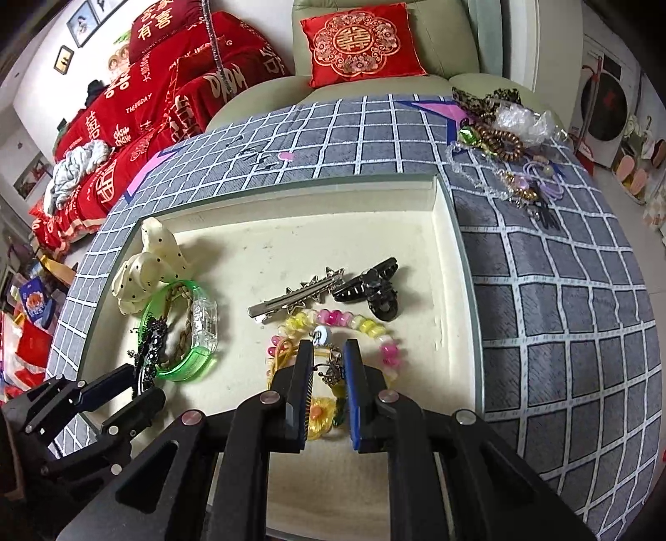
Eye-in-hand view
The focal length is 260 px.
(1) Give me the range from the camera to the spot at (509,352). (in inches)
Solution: About 4.6 inches.
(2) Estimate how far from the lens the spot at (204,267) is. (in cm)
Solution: Roughly 19.6 centimeters.
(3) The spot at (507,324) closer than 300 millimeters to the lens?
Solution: Yes.
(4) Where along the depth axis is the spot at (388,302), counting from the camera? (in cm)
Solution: About 14.0 centimeters from the camera.
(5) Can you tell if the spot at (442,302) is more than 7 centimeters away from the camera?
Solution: Yes.
